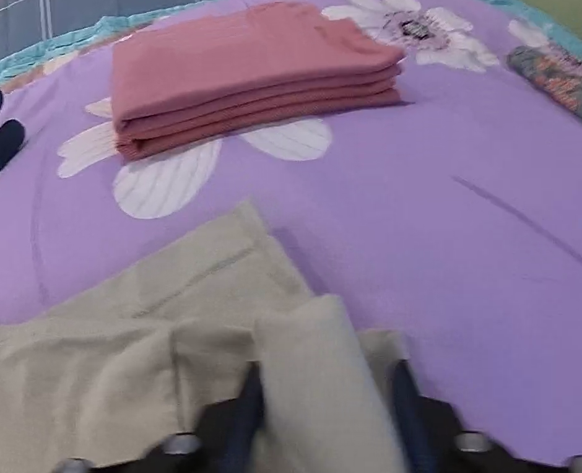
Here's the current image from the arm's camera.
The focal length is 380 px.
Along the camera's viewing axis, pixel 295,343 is 116 mm out.
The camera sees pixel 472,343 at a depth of 125 mm.
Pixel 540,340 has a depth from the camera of 123 mm.
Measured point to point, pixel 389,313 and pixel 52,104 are 455 mm apart.
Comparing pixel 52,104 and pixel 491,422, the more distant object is pixel 52,104.
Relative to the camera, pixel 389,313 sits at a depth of 133 mm.
